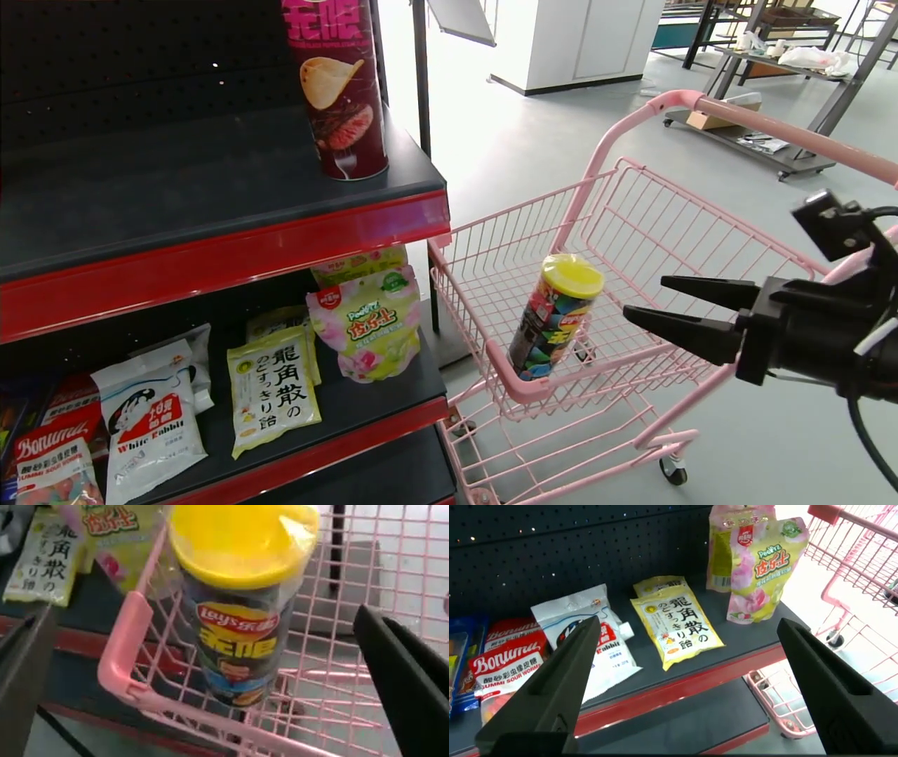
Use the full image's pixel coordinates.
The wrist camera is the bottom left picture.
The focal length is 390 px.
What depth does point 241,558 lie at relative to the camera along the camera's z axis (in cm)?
17.4

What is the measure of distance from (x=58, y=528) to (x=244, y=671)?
493mm

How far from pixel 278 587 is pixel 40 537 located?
561mm

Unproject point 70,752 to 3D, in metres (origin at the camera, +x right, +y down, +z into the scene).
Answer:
(-0.413, 0.327, 1.002)

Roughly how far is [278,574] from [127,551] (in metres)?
0.349

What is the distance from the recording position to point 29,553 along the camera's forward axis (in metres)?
0.607

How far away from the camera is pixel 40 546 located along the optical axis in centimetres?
60.6

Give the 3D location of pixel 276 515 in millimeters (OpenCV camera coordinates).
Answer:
(23, -53, 182)

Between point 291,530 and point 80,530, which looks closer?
point 291,530

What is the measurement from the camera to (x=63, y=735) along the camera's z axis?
0.983 metres

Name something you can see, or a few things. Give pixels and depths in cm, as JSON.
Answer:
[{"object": "can", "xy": [244, 583], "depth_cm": 17.4}]

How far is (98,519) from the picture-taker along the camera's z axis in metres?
0.457

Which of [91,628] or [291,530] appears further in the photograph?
[91,628]

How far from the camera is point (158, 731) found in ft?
2.875

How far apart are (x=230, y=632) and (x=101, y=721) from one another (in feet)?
2.536

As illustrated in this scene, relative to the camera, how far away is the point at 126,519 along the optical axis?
1.463ft

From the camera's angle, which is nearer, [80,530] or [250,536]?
[250,536]

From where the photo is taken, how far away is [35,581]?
58.2 cm
